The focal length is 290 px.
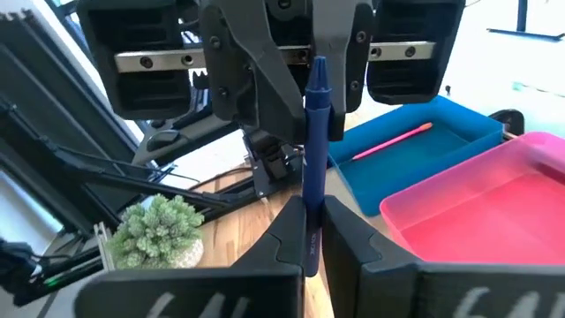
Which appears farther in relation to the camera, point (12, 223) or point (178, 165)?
point (12, 223)

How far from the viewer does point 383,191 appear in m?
0.442

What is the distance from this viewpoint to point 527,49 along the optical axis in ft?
6.671

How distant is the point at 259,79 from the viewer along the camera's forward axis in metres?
0.114

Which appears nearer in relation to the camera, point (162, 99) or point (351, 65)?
point (351, 65)

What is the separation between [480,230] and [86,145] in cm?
289.4

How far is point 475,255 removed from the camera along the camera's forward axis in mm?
361

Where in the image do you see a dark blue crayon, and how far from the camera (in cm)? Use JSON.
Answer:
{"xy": [314, 132], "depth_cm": 9.2}

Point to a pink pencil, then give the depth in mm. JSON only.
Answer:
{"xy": [393, 141], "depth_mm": 608}

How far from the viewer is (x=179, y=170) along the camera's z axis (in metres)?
0.885

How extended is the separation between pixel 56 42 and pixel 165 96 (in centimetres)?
304.1

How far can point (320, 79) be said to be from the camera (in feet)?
0.285

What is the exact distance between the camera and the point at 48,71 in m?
2.295

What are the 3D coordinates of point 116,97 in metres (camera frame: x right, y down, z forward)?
(-0.088, -0.032, 0.147)

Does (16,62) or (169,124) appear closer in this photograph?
(169,124)

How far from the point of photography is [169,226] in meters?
0.472

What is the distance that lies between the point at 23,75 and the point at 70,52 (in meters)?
0.443

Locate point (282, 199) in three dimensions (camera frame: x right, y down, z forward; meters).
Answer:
(-0.011, 0.082, 0.598)

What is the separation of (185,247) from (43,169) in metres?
0.281
